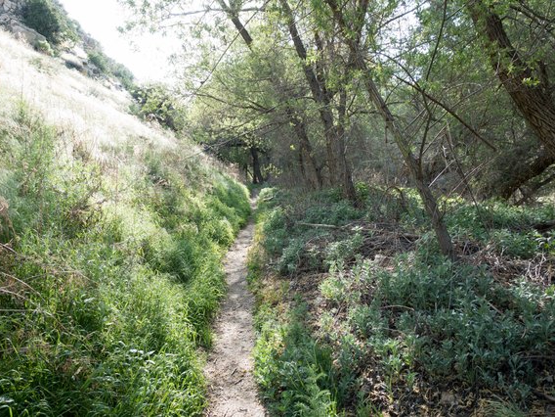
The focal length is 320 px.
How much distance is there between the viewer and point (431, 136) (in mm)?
9246

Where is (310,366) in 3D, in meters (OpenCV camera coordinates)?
(0.33, 1.60, 3.22)

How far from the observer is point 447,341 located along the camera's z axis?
292cm

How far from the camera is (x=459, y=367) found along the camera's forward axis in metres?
2.72

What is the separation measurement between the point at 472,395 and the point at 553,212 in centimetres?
547

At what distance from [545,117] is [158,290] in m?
6.45

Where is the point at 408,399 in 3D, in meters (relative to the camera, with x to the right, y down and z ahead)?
(1.14, 1.65, 2.76)

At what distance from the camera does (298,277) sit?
5535 millimetres

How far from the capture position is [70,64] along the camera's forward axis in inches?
1049

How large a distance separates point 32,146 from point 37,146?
74 millimetres

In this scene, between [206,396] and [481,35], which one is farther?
[481,35]

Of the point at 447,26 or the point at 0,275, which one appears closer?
the point at 0,275

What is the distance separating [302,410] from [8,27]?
32440 mm

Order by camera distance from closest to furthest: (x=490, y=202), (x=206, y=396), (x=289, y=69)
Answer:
(x=206, y=396)
(x=490, y=202)
(x=289, y=69)

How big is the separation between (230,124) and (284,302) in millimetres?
7738

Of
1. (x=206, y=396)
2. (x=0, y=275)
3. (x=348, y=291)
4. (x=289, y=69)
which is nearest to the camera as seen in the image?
(x=0, y=275)

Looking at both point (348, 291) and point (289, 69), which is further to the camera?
point (289, 69)

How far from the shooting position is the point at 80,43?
4089 centimetres

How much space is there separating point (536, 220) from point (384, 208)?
8.89 ft

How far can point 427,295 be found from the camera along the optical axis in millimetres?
3745

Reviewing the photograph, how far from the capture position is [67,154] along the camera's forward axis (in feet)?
18.8

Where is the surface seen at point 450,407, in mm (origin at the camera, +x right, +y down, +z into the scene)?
(1401, 1607, 2578)

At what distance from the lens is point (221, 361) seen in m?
4.04
